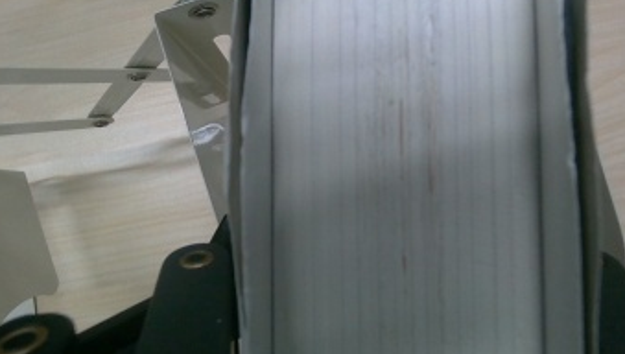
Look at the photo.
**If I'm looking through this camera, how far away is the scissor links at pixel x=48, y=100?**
27.2 cm.

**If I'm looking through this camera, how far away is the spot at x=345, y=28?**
6.2 cm.

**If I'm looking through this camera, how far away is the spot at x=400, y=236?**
6.2 cm.

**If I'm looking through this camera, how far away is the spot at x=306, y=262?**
6.4 cm.

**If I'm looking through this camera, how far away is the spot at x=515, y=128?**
5.9 cm.

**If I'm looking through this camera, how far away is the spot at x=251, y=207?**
6.5 cm.

